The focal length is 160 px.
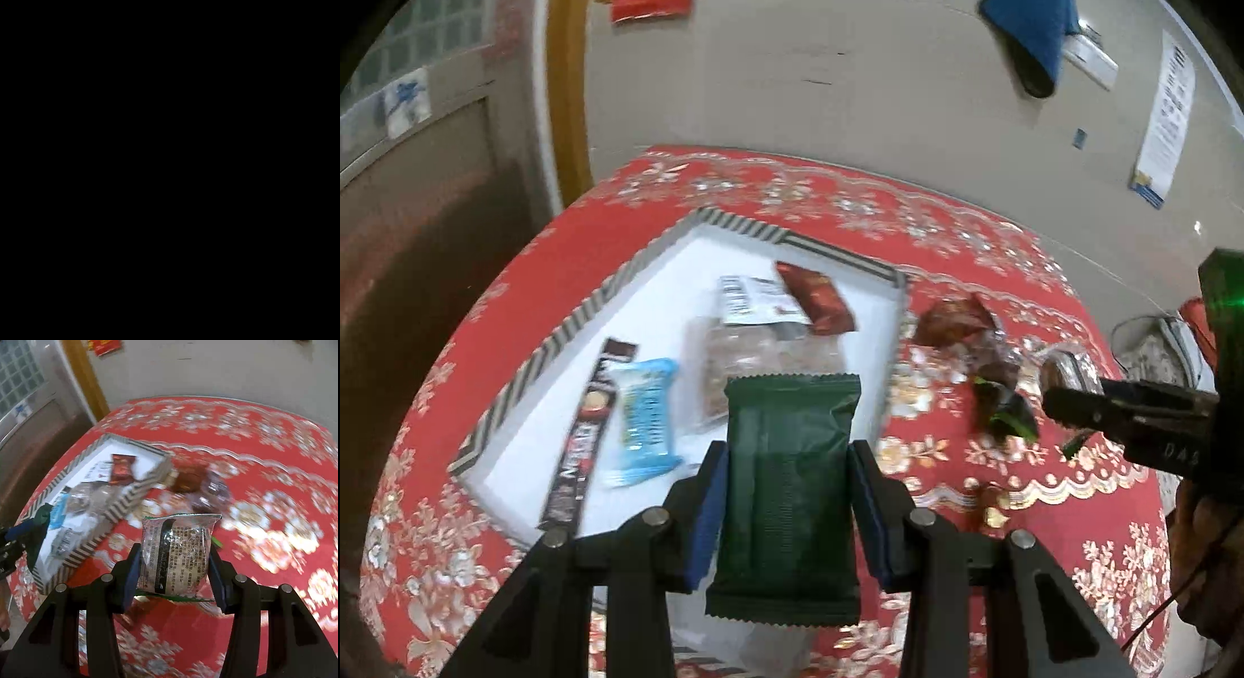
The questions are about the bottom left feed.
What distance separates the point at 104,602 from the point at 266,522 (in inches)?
8.58

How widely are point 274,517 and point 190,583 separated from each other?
17.5cm

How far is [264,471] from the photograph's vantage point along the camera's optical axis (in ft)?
0.793

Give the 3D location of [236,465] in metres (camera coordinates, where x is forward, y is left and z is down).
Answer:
(0.261, -0.120, -0.078)

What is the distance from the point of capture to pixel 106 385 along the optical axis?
1.851ft

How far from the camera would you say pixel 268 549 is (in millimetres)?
177

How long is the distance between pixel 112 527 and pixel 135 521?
38mm

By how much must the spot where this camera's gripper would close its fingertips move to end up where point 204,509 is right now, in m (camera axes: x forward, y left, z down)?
(0.059, -0.038, -0.036)

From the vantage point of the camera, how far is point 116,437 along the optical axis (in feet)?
1.118

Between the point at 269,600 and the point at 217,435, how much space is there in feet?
1.110

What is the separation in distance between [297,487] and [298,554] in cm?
12.0

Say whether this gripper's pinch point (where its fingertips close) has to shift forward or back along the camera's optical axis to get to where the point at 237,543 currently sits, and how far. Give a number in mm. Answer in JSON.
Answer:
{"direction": "forward", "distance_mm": 64}

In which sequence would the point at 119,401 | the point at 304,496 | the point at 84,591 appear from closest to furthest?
the point at 84,591
the point at 304,496
the point at 119,401

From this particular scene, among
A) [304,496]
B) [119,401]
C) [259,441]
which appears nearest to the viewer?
[304,496]

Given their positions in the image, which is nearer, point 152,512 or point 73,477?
point 152,512

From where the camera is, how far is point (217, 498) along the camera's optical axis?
199mm

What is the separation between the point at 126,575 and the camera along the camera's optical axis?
0.263ft

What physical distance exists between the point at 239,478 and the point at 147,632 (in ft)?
0.873

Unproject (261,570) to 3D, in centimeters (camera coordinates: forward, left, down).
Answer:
(16.6, -11.5, 7.7)

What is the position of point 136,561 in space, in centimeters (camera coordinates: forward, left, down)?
(9.8, 2.1, 3.4)

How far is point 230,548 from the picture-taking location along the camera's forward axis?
192 millimetres

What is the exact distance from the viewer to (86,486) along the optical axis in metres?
0.265

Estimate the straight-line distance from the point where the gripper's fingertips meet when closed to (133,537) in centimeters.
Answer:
11.6

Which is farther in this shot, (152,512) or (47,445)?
(47,445)

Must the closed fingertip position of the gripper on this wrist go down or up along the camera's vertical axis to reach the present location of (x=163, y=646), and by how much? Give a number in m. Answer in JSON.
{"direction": "down", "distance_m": 0.130}

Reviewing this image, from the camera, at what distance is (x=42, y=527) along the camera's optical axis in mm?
153

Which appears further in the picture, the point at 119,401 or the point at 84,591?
the point at 119,401
